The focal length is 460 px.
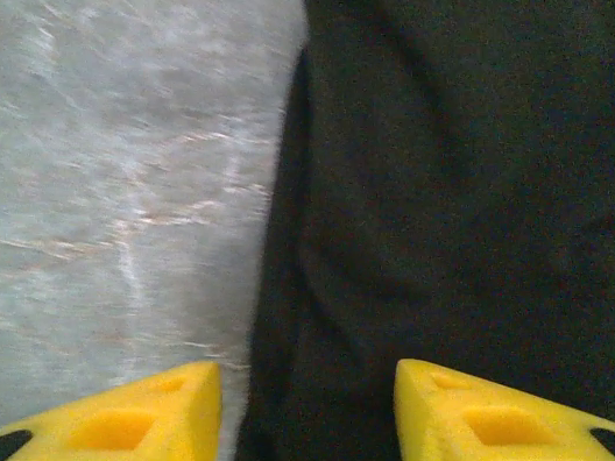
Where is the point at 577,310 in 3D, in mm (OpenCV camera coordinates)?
(75, 22, 128)

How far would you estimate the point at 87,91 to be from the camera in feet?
0.405

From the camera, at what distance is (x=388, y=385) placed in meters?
0.119

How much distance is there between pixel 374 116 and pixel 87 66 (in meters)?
0.081

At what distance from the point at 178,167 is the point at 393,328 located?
0.073 m

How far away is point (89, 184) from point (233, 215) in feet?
0.133

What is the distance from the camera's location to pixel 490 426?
73 millimetres

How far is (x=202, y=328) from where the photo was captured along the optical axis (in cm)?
12.7

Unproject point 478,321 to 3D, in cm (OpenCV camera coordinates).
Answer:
(4.7, 2.5, 12.6)

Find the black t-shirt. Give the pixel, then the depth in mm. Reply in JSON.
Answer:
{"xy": [453, 168], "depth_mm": 126}

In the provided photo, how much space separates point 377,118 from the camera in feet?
0.412

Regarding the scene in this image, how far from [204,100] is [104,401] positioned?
0.268 feet

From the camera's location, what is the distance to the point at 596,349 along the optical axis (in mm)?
126

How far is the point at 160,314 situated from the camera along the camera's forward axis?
126 mm

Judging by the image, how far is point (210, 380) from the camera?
0.278 feet
